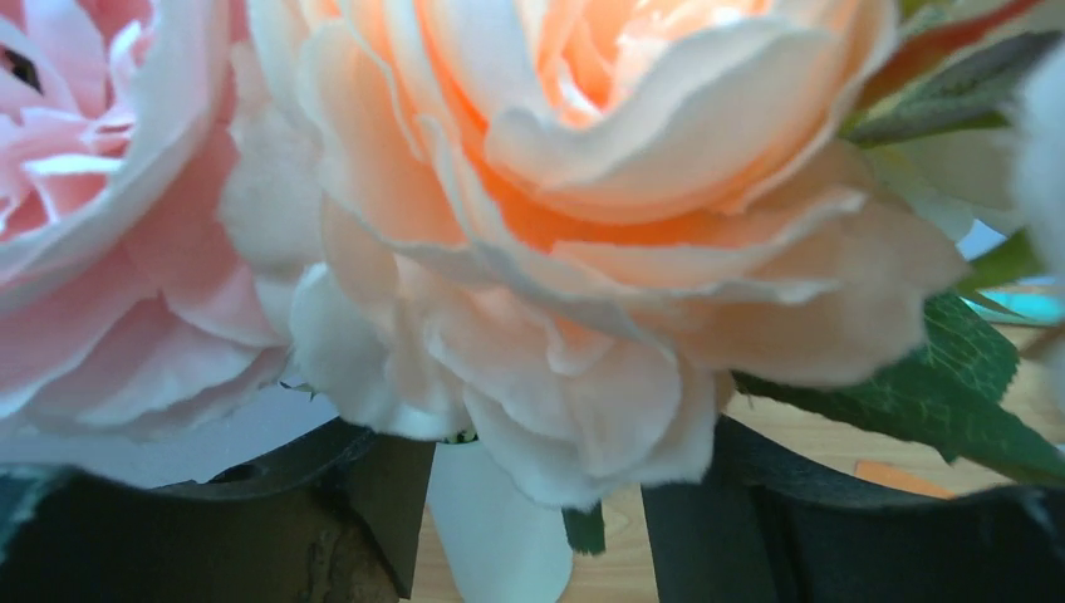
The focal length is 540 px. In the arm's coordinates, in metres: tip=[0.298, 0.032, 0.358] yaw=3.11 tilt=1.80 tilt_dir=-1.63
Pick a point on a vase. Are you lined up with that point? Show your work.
Vase: pixel (508, 553)
Spot straight below the gripper: below the image
Error right in the image ≈ -0.050 m
Error up in the image ≈ 0.078 m
Image right, in the arm's axes = (cos(yaw), sin(yaw)) = (cos(3.11), sin(3.11)) = (-1.000, 0.032)
Image up, in the arm's axes = (-sin(yaw), cos(yaw)) = (-0.032, -1.000)
Move = error right · image right + error up · image up = -0.050 · (-1.000, 0.032) + 0.078 · (-0.032, -1.000) = (0.048, -0.080) m
Target = tip + move = (0.298, 0.032) + (0.048, -0.080) = (0.346, -0.048) m
Distance to move = √(0.048² + (-0.080)²) = 0.093 m
Lined up (within 0.02 m)? 0.093 ≥ 0.02, so no
